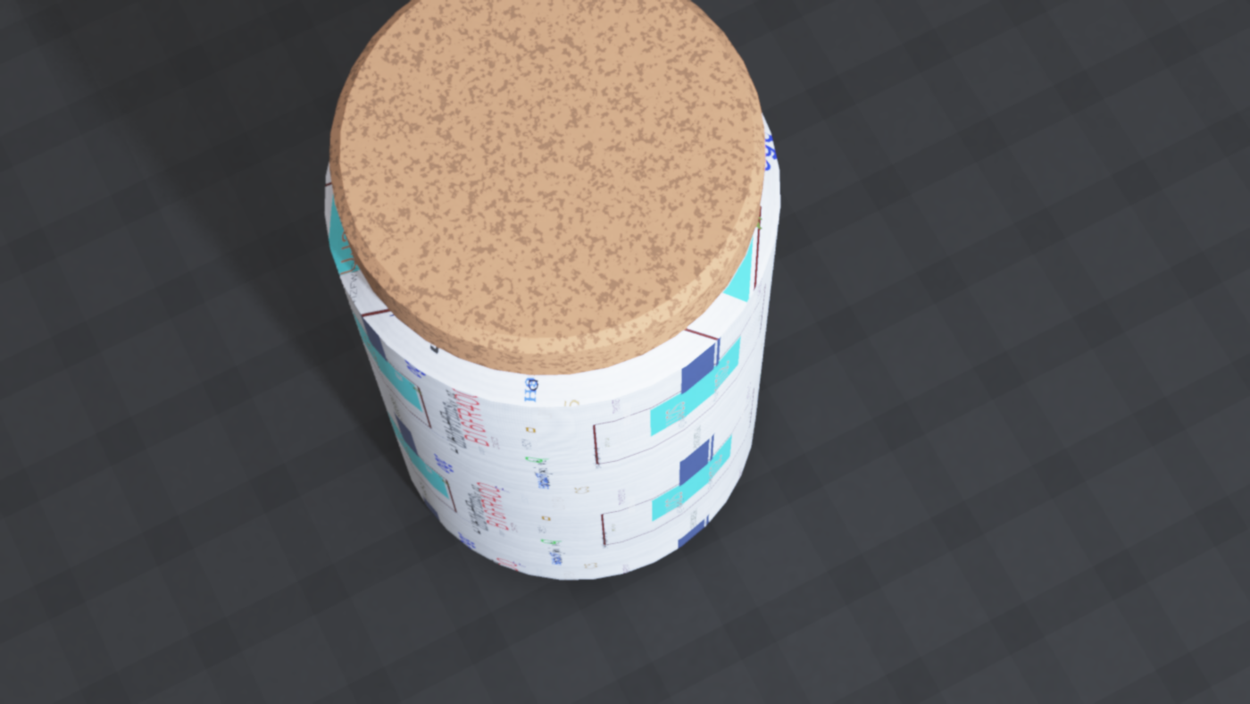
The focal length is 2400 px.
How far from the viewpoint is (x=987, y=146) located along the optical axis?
55.7 centimetres

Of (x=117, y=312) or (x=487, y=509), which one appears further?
(x=117, y=312)

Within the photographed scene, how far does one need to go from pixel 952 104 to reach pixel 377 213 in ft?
0.673

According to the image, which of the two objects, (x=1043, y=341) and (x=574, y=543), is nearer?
(x=574, y=543)

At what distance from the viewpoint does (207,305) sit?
54.6cm

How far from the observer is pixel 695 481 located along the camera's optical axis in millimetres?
481

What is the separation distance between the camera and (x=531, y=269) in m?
0.392

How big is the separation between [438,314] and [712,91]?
0.196 ft

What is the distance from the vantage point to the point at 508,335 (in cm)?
38.8

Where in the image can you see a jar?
(559, 268)

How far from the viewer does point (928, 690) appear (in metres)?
0.514

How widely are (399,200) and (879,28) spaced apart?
20.3cm

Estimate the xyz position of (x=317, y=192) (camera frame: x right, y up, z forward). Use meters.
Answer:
(-0.071, 0.037, 0.555)

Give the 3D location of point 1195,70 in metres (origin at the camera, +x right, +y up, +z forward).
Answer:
(0.134, 0.066, 0.562)

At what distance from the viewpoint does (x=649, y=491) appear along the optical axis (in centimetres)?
46.6

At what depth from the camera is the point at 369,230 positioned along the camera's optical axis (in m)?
0.395

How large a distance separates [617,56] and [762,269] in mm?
44

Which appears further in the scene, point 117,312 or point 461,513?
point 117,312
